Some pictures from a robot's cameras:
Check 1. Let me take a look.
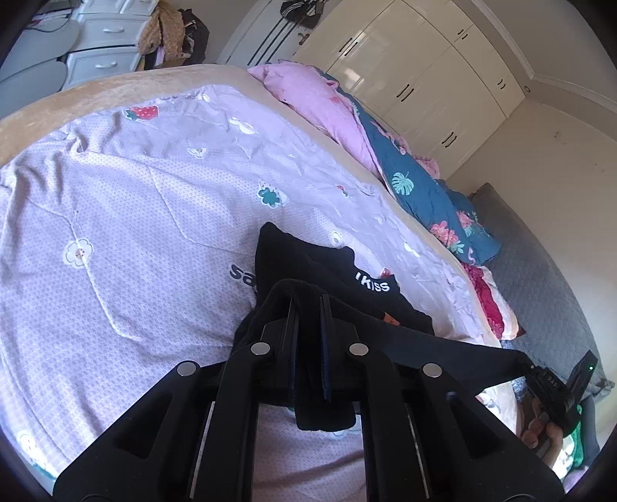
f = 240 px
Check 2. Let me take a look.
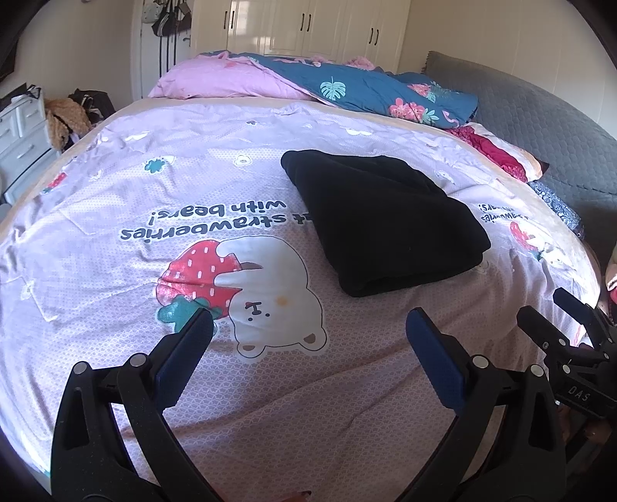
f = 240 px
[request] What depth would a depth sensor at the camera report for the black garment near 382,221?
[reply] approx. 224 mm
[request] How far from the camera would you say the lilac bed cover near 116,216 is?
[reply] approx. 242 mm
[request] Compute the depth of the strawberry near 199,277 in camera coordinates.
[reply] approx. 213 mm
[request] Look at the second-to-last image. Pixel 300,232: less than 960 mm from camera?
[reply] yep
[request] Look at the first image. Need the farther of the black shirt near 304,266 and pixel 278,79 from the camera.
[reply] pixel 278,79
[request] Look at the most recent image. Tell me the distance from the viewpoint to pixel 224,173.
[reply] approx. 350 mm
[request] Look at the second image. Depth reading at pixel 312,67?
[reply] approx. 889 mm
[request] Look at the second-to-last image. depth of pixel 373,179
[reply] approx. 1034 mm
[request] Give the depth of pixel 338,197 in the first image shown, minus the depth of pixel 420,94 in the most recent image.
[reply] -367 mm
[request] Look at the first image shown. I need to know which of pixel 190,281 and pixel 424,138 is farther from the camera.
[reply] pixel 424,138
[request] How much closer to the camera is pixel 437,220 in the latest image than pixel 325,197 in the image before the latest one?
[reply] 296 mm
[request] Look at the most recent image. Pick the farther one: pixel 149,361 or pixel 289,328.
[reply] pixel 289,328
